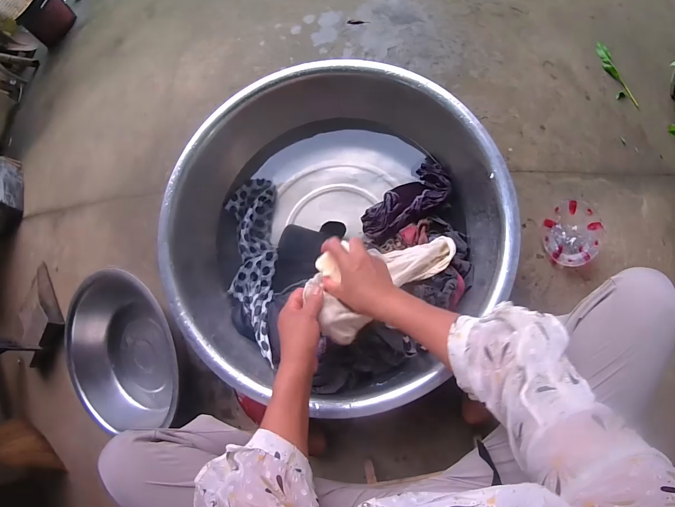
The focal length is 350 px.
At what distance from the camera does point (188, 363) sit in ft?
2.434

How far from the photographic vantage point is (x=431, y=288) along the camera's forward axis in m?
0.589

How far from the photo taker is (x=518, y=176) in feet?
2.436

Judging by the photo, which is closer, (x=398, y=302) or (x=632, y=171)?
(x=398, y=302)

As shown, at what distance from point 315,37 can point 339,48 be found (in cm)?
9.9

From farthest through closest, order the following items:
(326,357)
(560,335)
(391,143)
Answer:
(391,143) > (326,357) > (560,335)

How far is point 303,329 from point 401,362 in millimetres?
242

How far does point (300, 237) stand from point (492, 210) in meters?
0.397

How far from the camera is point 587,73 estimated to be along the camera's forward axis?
75.7 cm

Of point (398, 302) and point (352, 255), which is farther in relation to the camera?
point (352, 255)

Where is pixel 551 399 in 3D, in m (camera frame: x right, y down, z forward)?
(0.184, 0.134, 0.244)

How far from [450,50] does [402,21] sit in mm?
195

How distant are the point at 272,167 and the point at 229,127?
16.3 cm

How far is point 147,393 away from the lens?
2.538 feet

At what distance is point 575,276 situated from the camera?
68.3 centimetres

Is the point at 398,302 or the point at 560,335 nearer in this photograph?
the point at 560,335

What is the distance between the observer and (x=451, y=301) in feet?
2.021

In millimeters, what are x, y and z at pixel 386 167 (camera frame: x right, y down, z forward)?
(107, -191, 746)

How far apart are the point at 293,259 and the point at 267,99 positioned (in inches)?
13.23

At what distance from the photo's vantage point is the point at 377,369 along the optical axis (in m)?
0.584

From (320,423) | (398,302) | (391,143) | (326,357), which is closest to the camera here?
(398,302)

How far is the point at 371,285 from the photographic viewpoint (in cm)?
48.5

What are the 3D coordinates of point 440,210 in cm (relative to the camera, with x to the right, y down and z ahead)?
(22.2, -9.1, 71.7)
